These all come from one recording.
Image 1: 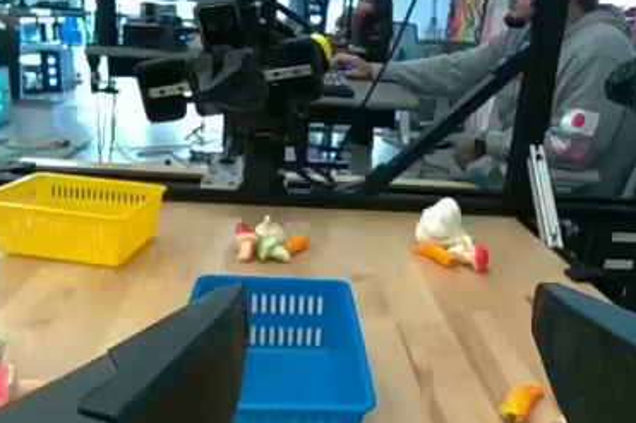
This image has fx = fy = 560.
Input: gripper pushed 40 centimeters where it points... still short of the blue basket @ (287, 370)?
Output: no
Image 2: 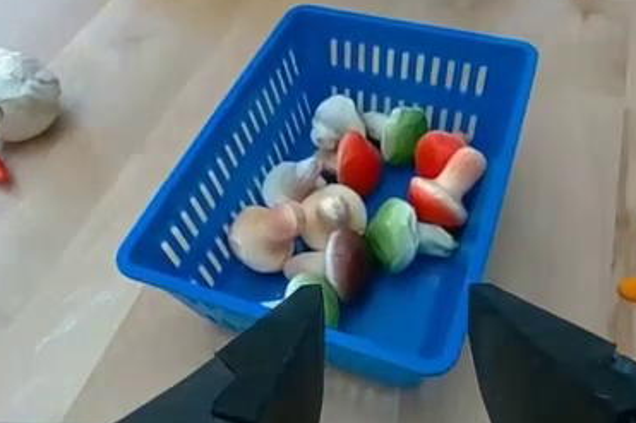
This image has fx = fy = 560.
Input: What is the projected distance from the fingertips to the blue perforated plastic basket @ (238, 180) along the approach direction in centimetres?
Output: 12.9
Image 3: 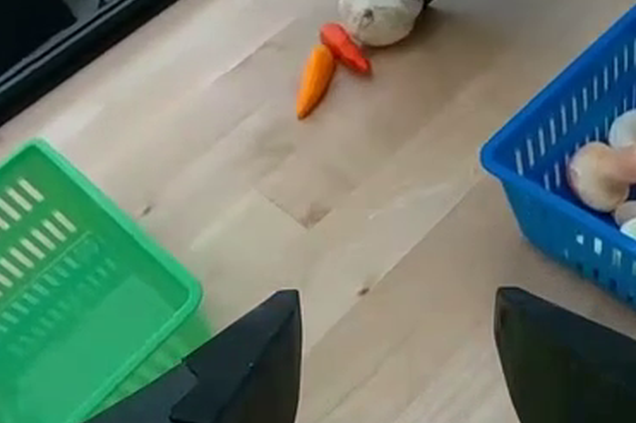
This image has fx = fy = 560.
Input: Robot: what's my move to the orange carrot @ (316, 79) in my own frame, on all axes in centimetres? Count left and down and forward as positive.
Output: [2.6, -2.3, 23.4]
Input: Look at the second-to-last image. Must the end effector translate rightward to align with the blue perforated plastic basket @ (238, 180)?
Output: no
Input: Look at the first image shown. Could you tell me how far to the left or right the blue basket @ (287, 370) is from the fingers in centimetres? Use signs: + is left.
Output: 5.1
